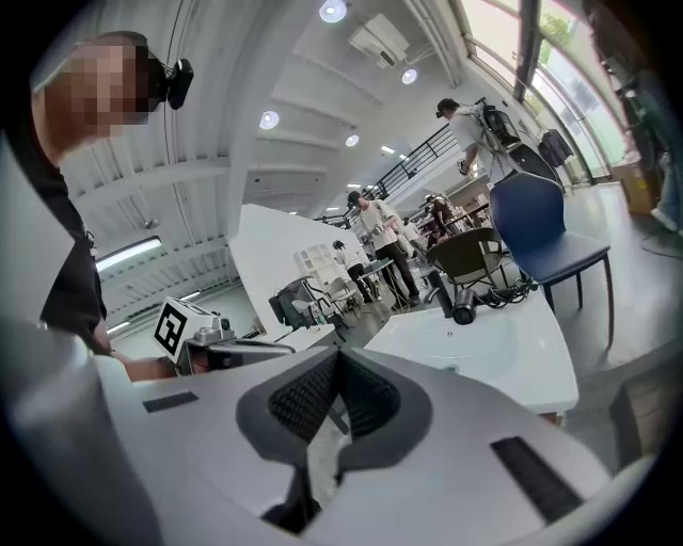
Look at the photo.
The estimated depth of the hair dryer at 463,310 from the camera is 39 cm.
The z-distance from the camera to the spot at 383,209 is 193 cm.
From where the picture was taken, the spot at 297,326 is about 220 cm away.
Between the spot at 480,251 and the spot at 295,286, the one that comes first in depth is the spot at 480,251.
The spot at 205,360 sits 14 cm from the camera.
From the viewpoint of this photo, the spot at 450,257 is 89 cm away.
The spot at 472,279 has a depth from the camera of 87 cm.
